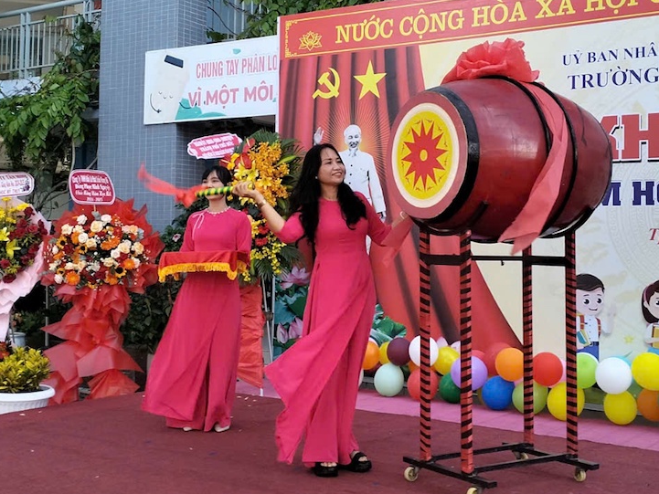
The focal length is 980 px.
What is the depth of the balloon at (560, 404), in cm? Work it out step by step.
Edges: (564, 381), (564, 421)
Real size ~ 23.3 cm
Apparent size = 421 - 381 = 40 px
Distance = focal length * real size / apparent size = 980 * 23.3 / 40 = 570.9 cm
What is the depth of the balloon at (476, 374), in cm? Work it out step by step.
Edges: (449, 373), (488, 373)
Real size ~ 24.0 cm
Apparent size = 488 - 449 = 39 px
Distance = focal length * real size / apparent size = 980 * 24.0 / 39 = 603.1 cm
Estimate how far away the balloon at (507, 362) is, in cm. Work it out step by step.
Edges: (509, 347), (509, 381)
Real size ~ 20.7 cm
Apparent size = 381 - 347 = 34 px
Distance = focal length * real size / apparent size = 980 * 20.7 / 34 = 596.6 cm
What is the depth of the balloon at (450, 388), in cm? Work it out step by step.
Edges: (448, 373), (448, 403)
Real size ~ 19.5 cm
Apparent size = 403 - 373 = 30 px
Distance = focal length * real size / apparent size = 980 * 19.5 / 30 = 637.0 cm
